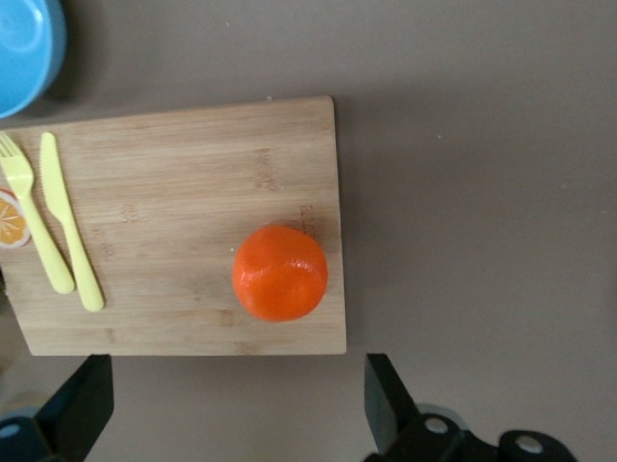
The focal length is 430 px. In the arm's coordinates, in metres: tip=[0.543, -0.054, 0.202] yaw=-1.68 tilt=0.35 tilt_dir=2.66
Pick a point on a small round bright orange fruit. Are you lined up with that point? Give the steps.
Small round bright orange fruit: at (279, 276)
Going straight down, the gripper lands at: (284, 180)
Offset right in the picture ≈ 0.000 m
Offset up in the picture ≈ -0.050 m
Picture right, in the arm's axes = (cos(yaw), sin(yaw)) = (cos(-1.68), sin(-1.68)) = (-0.109, -0.994)
Picture up, in the arm's axes = (-sin(yaw), cos(yaw)) = (0.994, -0.109)
Move = offset right × picture right + offset up × picture up = 0.000 × (-0.109, -0.994) + (-0.050) × (0.994, -0.109) = (-0.050, 0.005) m
Goal = tip + move = (0.543, -0.054) + (-0.050, 0.005) = (0.493, -0.049) m
Distance to move = √((-0.050)² + 0.005²) = 0.050 m
Lined up (within 0.02 m)? 0.050 ≥ 0.02, so no
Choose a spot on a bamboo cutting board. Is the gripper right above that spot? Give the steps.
Bamboo cutting board: at (170, 188)
Going straight down, the gripper lands at: (284, 180)
Offset right in the picture ≈ -0.097 m
Offset up in the picture ≈ -0.010 m
Picture right, in the arm's axes = (cos(yaw), sin(yaw)) = (cos(-1.68), sin(-1.68)) = (-0.109, -0.994)
Picture up, in the arm's axes = (-sin(yaw), cos(yaw)) = (0.994, -0.109)
Move = offset right × picture right + offset up × picture up = -0.097 × (-0.109, -0.994) + (-0.010) × (0.994, -0.109) = (0.001, 0.098) m
Goal = tip + move = (0.543, -0.054) + (0.001, 0.098) = (0.544, 0.044) m
Distance to move = √(0.001² + 0.098²) = 0.098 m
Lined up (within 0.02 m)? 0.098 ≥ 0.02, so no
